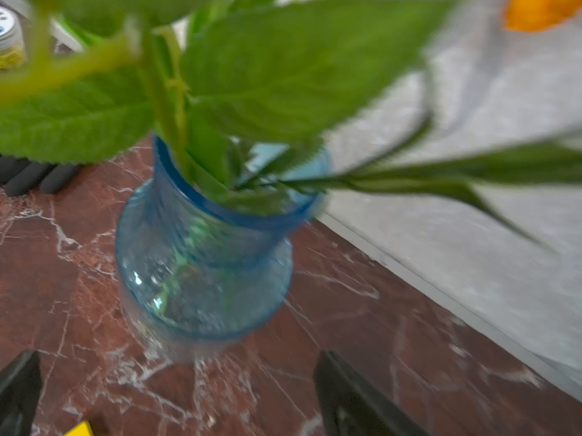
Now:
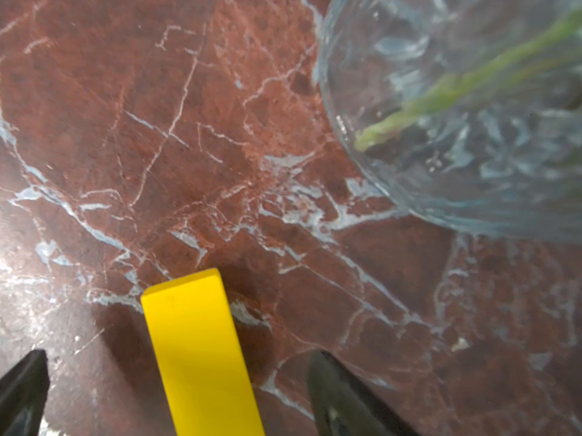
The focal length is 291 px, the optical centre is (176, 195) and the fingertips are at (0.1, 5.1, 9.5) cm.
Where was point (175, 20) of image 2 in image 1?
[57, 299]
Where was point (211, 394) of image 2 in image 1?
out of view
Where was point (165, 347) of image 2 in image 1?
out of view
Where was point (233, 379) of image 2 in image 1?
out of view
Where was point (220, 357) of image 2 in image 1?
out of view
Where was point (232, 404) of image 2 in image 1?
out of view
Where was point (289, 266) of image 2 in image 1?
[125, 408]
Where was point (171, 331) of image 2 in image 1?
out of view
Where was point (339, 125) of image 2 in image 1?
[136, 327]
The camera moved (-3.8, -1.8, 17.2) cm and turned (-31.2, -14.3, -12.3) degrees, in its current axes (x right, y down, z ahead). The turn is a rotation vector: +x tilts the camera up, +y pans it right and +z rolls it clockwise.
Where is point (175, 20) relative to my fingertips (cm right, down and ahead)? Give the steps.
Same point in image 1: (57, 299)
Lens distortion: small, but non-square pixels can throw off triangulation
Estimated depth ≈ 12.2 cm
Right of the camera ≈ -0.1 cm
Down from the camera ≈ -6.8 cm
Offset = (right, down, depth) - fingertips = (-0.1, -6.8, 12.2) - (0.1, 5.1, 9.5) = (-0.2, -11.9, 2.7) cm
Would the fingertips close on that exact spot? no
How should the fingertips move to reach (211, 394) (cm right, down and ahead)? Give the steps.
Same point in image 1: out of view, so can't triangulate
Estimated depth ≈ 10.4 cm
Right of the camera ≈ 1.3 cm
Down from the camera ≈ 6.6 cm
Offset = (right, down, depth) - fingertips = (1.3, 6.6, 10.4) - (0.1, 5.1, 9.5) = (1.2, 1.5, 0.9) cm
Would the fingertips close on that exact spot? no
